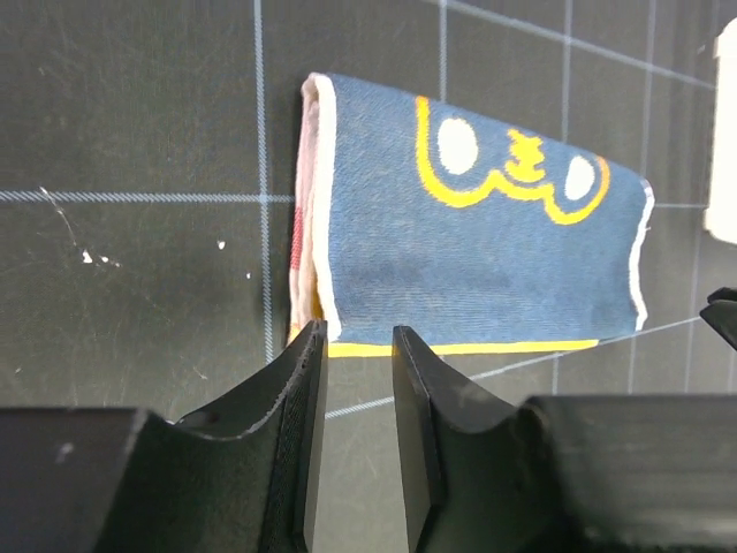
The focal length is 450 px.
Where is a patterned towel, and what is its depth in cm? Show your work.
Location: (469, 229)
Edge pixels: (464, 352), (479, 115)
Span in pixels = √((479 − 464)² + (352 − 115)²) = 237 px
True span ≈ 12.8 cm
Depth = focal length × true span / span in pixels = 450 × 12.8 / 237 = 24.3 cm
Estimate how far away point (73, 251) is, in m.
0.165
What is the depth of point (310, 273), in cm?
19.5
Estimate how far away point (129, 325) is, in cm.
17.7
